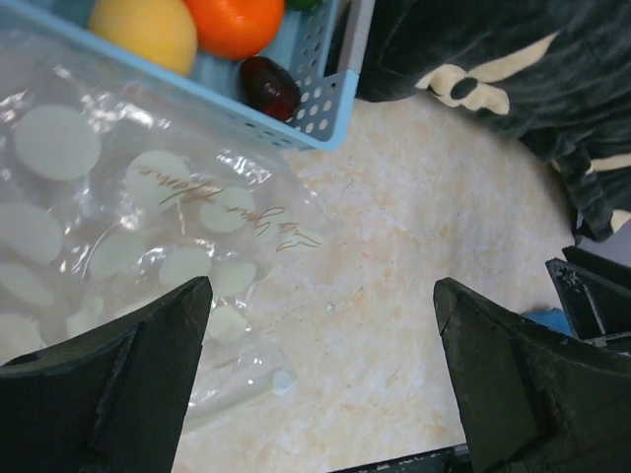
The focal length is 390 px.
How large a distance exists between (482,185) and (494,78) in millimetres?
182

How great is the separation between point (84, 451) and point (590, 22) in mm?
453

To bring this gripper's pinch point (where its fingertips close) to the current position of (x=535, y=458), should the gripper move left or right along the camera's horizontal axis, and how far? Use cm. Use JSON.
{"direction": "right", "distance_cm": 4.4}

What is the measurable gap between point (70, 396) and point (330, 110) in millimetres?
244

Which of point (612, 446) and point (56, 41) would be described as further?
point (56, 41)

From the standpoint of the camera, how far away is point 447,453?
504mm

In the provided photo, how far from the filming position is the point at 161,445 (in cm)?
10.5

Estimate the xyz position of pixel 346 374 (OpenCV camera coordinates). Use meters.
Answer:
(0.027, 0.141, 0.393)

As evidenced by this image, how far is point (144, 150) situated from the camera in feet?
0.625

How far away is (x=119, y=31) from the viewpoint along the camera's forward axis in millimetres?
205

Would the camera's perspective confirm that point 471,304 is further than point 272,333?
No

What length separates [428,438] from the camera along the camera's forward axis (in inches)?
18.90

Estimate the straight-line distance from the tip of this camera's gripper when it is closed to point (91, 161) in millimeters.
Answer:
121

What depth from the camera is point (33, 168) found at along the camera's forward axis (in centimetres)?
16.0

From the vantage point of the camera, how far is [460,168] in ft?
1.647

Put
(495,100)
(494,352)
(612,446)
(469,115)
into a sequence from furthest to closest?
(469,115)
(495,100)
(494,352)
(612,446)

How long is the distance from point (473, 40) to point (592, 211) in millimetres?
458

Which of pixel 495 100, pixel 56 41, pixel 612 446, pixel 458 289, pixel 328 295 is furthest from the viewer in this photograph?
pixel 495 100

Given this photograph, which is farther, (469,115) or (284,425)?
(469,115)

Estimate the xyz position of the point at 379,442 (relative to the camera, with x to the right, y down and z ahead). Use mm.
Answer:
(65, 229, 426)

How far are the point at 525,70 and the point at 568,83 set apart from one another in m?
0.062

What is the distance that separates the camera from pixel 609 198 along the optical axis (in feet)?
2.015

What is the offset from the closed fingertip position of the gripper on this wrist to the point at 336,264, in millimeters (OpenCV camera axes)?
(15, 8, 230)

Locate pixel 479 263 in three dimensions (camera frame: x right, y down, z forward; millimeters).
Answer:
(222, 37, 537)

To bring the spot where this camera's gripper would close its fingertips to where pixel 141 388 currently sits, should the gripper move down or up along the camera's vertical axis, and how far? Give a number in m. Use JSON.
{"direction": "down", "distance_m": 0.018}

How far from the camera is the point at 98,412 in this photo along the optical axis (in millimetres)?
76

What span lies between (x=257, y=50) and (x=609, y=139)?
1.573ft
